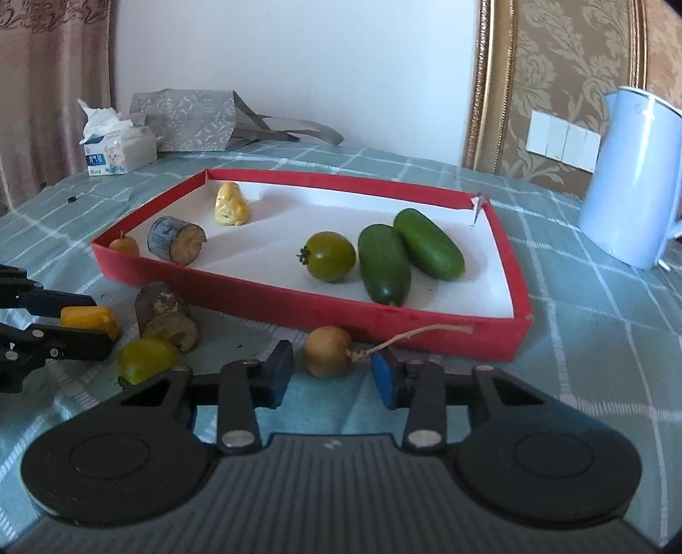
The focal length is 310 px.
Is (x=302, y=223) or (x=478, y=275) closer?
(x=478, y=275)

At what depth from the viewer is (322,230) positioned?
0.944ft

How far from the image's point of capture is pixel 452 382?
0.085m

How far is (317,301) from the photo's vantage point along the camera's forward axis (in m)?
0.166

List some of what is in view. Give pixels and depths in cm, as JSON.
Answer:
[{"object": "pale yellow lumpy fruit", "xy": [231, 209], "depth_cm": 28.1}, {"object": "tissue pack", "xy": [117, 149], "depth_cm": 44.0}, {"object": "patterned paper bag", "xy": [187, 121], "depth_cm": 52.4}, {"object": "small brown fruit", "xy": [327, 350], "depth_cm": 14.0}]

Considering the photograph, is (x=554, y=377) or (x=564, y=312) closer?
(x=554, y=377)

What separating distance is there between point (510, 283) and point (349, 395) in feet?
0.431

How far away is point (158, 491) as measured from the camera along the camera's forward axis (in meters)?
0.037

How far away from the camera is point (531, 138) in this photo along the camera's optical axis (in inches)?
20.33

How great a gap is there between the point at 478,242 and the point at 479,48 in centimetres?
46.5

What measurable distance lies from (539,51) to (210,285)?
70.1cm

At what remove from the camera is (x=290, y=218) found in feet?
1.004

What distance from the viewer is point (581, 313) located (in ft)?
0.671

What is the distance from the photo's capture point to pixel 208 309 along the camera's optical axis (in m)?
0.200

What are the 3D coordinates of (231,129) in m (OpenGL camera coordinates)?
(-0.179, 0.252, -0.514)

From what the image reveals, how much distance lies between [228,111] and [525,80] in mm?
582

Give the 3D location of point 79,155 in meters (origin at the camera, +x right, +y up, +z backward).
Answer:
(-0.932, 0.423, -0.844)

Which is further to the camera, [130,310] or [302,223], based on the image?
[302,223]
